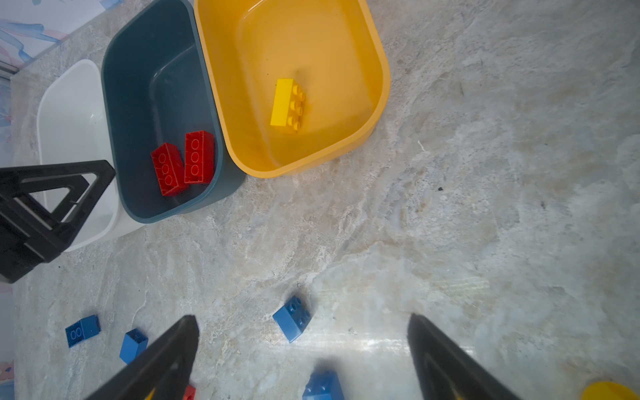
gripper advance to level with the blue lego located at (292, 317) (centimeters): 9.7
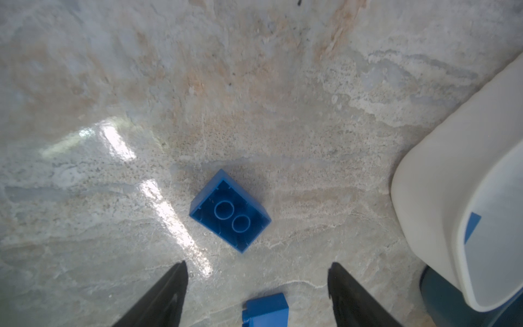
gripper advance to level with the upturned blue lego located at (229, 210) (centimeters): 3.9
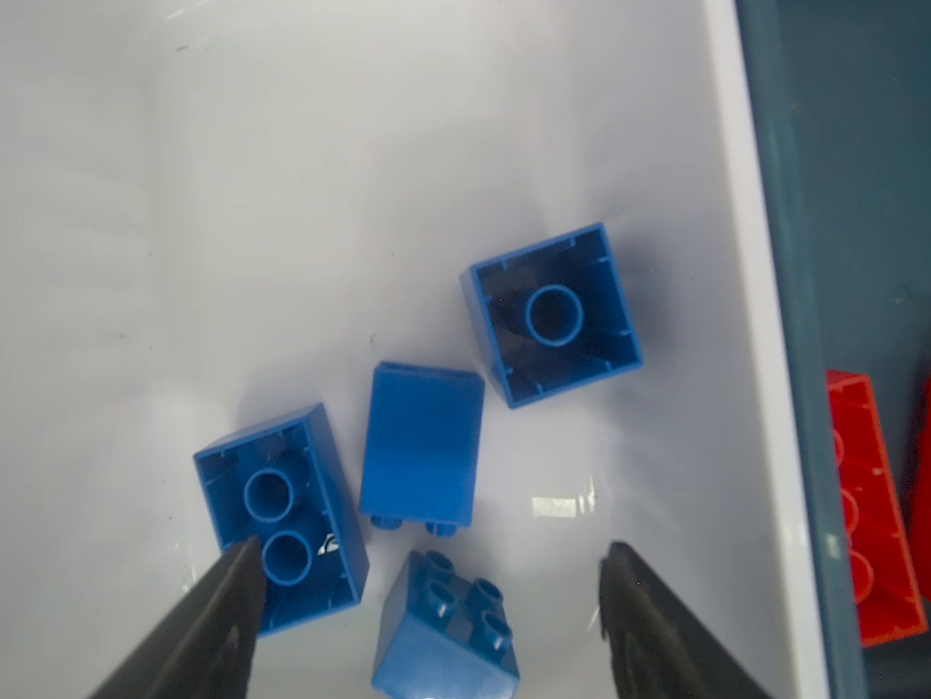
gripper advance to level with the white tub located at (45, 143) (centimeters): 6.8
